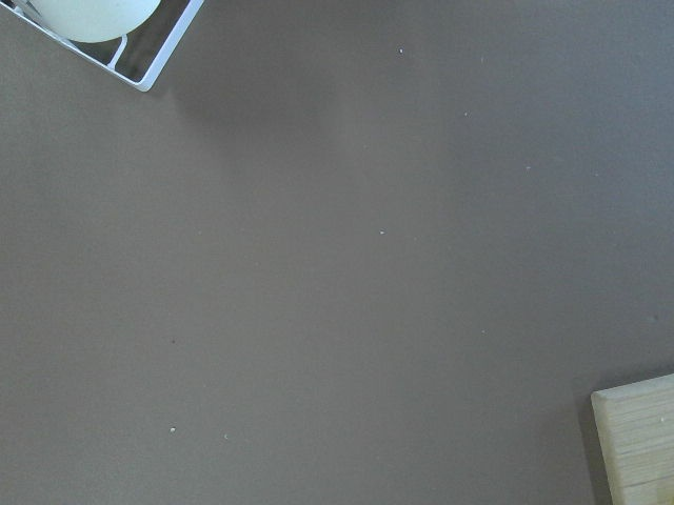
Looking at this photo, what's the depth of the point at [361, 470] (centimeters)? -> 35.1 cm
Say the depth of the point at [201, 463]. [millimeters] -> 349 mm
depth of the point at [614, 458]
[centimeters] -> 34.0 cm
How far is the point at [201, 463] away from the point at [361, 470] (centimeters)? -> 11.5 cm
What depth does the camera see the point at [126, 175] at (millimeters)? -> 353 mm
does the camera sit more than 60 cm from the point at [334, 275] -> no
